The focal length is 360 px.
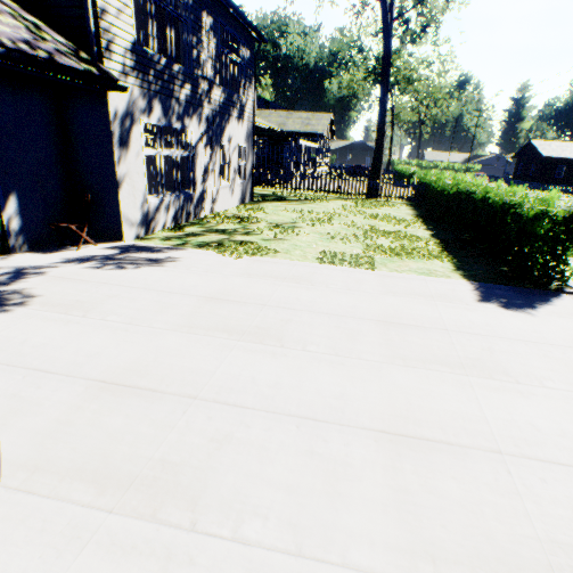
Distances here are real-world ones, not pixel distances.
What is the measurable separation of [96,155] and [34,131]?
45.2 inches

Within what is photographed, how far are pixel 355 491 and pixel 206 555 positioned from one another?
3.60ft

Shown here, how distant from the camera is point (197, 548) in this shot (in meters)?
2.17

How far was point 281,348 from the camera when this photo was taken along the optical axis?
4578mm

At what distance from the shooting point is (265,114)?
4140 cm

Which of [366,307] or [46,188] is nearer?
[366,307]

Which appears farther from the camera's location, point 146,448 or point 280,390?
point 280,390

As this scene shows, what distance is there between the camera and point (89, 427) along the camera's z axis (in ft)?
10.2

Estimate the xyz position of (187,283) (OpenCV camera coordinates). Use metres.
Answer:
(-1.77, -0.04, 6.66)

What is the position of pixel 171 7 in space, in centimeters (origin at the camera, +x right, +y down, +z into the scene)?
(-298, -727, 1006)

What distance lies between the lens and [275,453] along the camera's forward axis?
2913 mm

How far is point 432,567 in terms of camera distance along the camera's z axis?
2097mm

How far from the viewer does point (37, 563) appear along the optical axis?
207cm

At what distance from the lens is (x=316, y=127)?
3799cm

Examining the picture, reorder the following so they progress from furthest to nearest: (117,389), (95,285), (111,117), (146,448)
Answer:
1. (111,117)
2. (95,285)
3. (117,389)
4. (146,448)

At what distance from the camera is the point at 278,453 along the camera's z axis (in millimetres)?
2914

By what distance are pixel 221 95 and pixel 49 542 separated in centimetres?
1432

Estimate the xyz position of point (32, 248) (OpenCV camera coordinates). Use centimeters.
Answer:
(-545, -78, 816)

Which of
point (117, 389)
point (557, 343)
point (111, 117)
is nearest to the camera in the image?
point (117, 389)

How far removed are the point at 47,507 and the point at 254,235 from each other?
29.8 ft

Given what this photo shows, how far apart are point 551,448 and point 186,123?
38.8 feet

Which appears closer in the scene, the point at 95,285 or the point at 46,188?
the point at 95,285

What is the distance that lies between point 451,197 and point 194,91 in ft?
33.1
